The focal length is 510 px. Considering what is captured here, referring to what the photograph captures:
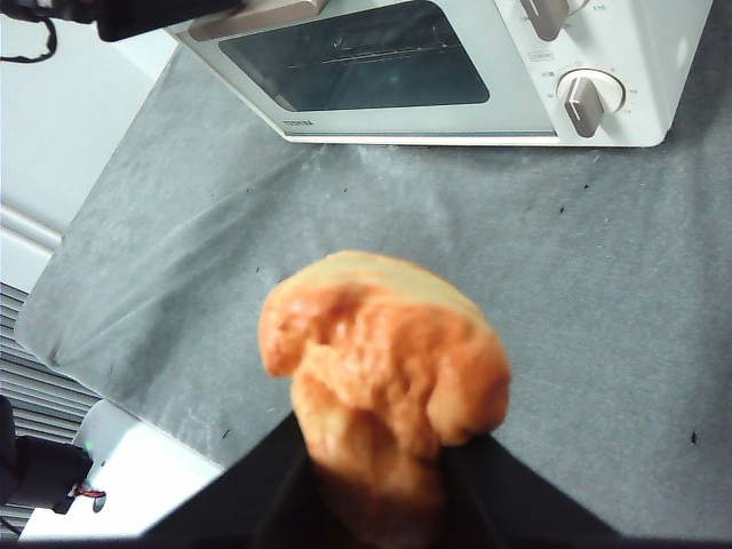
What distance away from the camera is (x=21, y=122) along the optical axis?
136.8 centimetres

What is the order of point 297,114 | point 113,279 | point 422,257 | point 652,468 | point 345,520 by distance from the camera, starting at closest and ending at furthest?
point 345,520, point 652,468, point 422,257, point 297,114, point 113,279

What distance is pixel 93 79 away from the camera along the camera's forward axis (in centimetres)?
147.3

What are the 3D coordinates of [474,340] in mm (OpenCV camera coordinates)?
(17, 12, 88)

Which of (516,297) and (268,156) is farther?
(268,156)

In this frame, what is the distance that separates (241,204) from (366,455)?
1.772 feet

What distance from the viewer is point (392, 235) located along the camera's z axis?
0.440 m

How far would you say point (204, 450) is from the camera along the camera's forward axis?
45.0 cm

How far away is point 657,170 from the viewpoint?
1.096 ft

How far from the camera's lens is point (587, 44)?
25.9 cm

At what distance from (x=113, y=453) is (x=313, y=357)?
20.52 inches

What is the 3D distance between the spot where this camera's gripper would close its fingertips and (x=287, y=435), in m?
0.034

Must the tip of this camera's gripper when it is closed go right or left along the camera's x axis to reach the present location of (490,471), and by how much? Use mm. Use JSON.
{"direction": "right", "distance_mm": 17}

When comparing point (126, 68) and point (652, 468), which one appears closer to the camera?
point (652, 468)

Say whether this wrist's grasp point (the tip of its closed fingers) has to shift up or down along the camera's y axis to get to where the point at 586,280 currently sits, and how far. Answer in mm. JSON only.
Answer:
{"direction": "up", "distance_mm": 25}

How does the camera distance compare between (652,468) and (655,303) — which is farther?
(655,303)

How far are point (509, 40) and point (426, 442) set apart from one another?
0.259 m

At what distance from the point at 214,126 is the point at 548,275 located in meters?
0.540

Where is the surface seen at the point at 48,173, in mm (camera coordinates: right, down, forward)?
(-906, -277, 1438)

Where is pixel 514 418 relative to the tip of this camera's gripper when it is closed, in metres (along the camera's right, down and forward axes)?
(0.084, 0.059, 0.193)

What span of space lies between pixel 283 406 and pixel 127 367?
246 mm

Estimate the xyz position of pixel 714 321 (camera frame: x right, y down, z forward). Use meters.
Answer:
(0.183, 0.027, 0.280)

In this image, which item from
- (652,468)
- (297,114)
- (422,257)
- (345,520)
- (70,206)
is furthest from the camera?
(70,206)

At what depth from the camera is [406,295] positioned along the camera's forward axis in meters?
0.092

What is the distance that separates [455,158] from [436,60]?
0.386 ft

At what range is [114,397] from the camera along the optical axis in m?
0.557

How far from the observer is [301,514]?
8.6 centimetres
